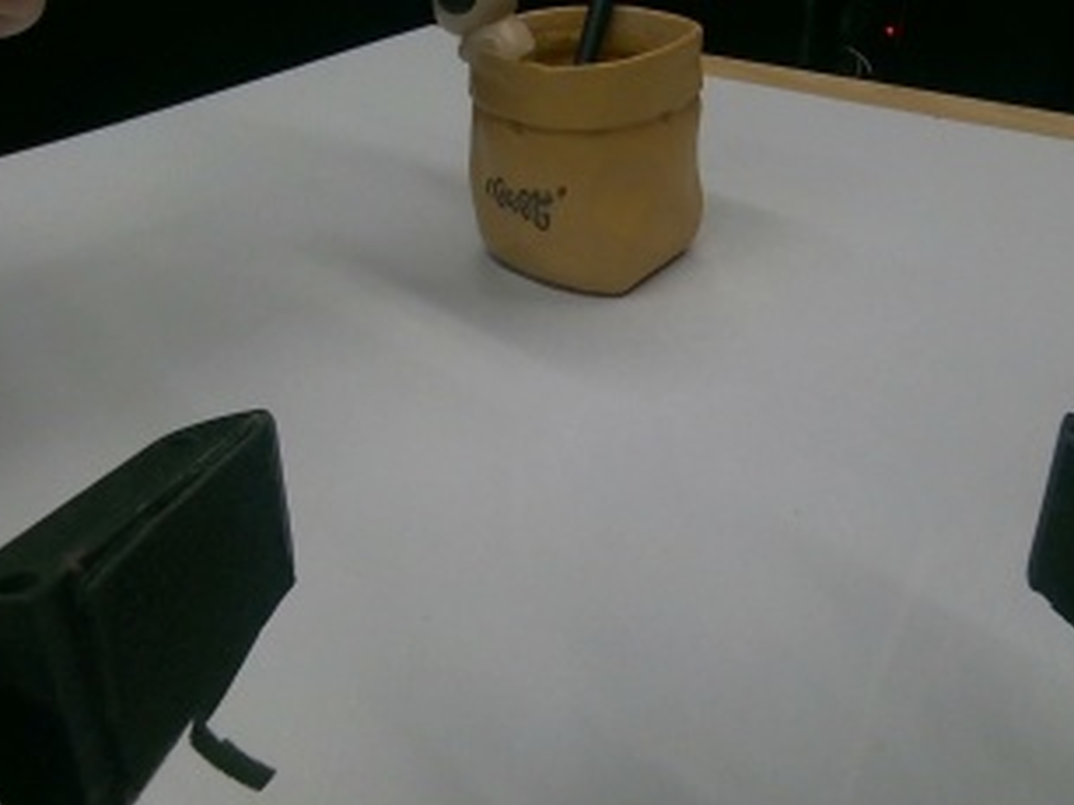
Q: How wide is the tan fabric-look cup, so I know how far to open the claw? Give it in metres.
A: approximately 0.074 m
